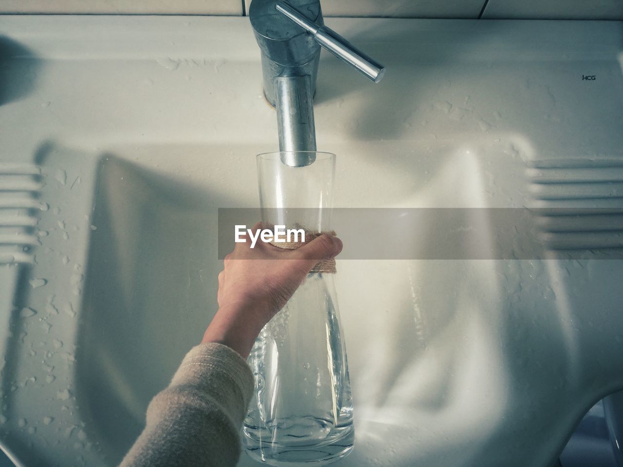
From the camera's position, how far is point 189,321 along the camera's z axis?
0.53 metres

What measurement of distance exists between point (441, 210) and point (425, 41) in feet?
0.75

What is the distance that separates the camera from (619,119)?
21.3 inches

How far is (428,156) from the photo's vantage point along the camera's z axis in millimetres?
566

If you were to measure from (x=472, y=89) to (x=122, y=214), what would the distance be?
0.48m

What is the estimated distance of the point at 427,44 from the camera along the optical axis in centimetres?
57

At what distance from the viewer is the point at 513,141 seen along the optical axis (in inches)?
21.1

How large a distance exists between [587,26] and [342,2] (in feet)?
1.10

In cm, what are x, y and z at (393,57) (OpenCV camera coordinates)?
(11, -23, 57)

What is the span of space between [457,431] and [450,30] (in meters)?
0.50

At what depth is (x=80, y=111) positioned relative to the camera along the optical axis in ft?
1.74

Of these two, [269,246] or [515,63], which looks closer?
[269,246]

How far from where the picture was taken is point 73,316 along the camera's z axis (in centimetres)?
44

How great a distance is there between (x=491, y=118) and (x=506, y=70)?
0.25 feet

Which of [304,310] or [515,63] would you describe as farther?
[515,63]

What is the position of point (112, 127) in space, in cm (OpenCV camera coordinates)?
(-25, -13, 53)

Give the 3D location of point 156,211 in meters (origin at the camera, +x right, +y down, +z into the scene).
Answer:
(-0.21, -0.03, 0.58)

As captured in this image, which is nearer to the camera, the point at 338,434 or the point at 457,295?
the point at 338,434

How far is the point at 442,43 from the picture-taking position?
0.57 metres

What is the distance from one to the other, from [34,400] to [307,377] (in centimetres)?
26

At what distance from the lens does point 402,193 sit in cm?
60
